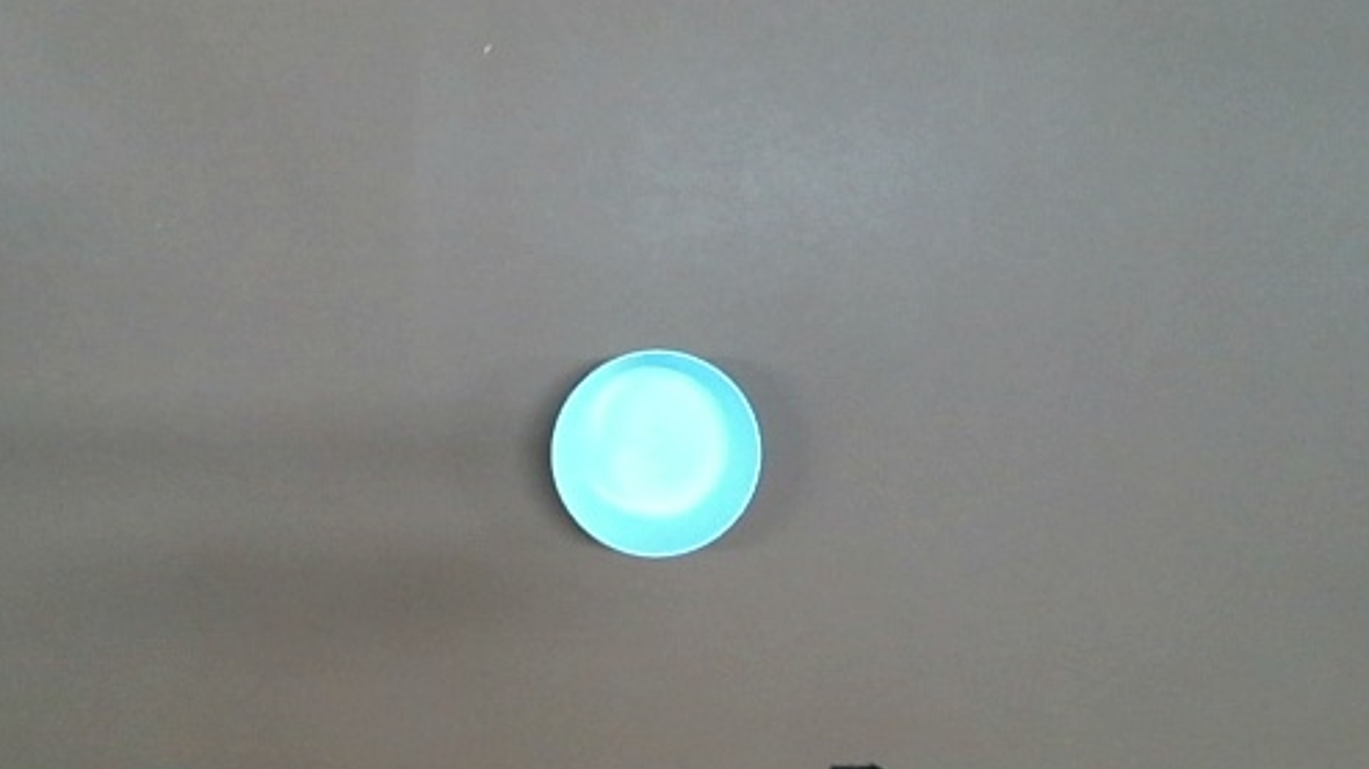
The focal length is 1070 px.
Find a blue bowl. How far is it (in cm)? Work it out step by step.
Position in the image: (654, 432)
Opposite edges: (551, 455), (759, 455)
Size in the image = 759 - 551 = 208 px
Physical size ≈ 12.2 cm
Depth = focal length × physical size / size in the image = 1070 × 12.2 / 208 = 62.8 cm
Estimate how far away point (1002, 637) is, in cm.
67.4
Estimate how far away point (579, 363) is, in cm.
65.3
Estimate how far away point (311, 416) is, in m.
0.66
